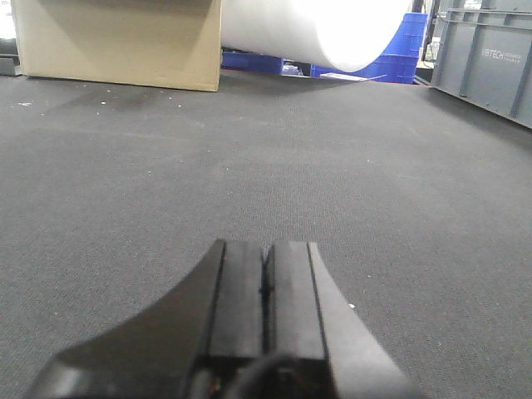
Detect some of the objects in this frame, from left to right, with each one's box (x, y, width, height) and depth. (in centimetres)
cardboard box: [13, 0, 208, 91], 94.3 cm
blue plastic crate: [221, 52, 63, 22], 130.9 cm
white paper roll: [222, 0, 189, 71], 107.8 cm
blue plastic crate: [311, 54, 107, 30], 149.2 cm
blue plastic crate: [383, 12, 45, 45], 142.6 cm
gray plastic crate: [432, 9, 100, 118], 99.9 cm

